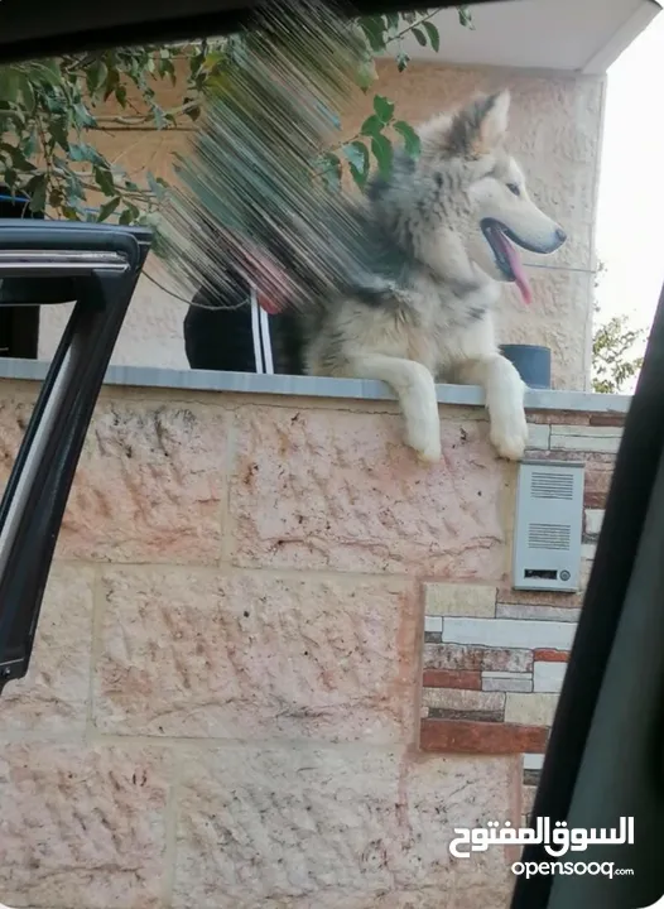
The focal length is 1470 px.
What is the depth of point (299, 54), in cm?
240.5
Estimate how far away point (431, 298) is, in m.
2.627
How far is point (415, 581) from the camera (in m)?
2.364
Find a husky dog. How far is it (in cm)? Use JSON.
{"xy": [441, 278], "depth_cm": 260.5}
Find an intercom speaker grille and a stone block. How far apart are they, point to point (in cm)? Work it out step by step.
Intercom speaker grille: at (548, 525), depth ≈ 232.4 cm
Stone block: at (258, 657), depth ≈ 236.5 cm
Gap in the image plane ≈ 50.8 cm
Depth gap = 236.5 - 232.4 = 4.1 cm
Distance = sqrt(gap in the image plane^2 + depth gap^2) = sqrt(50.8^2 + 4.1^2) = 51.0 cm
